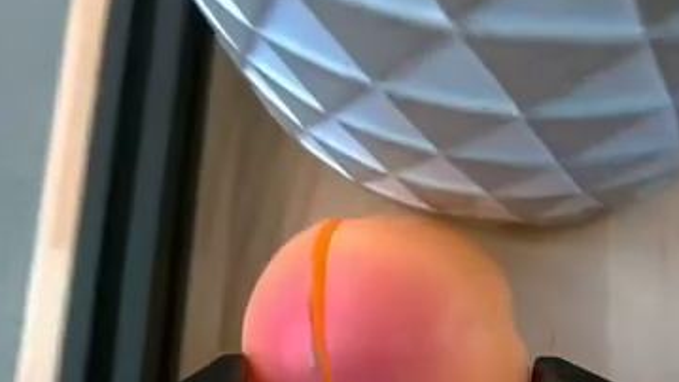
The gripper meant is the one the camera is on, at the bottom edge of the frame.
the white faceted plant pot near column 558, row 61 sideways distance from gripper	right by 1.2cm
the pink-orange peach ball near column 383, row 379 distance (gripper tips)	1.3cm
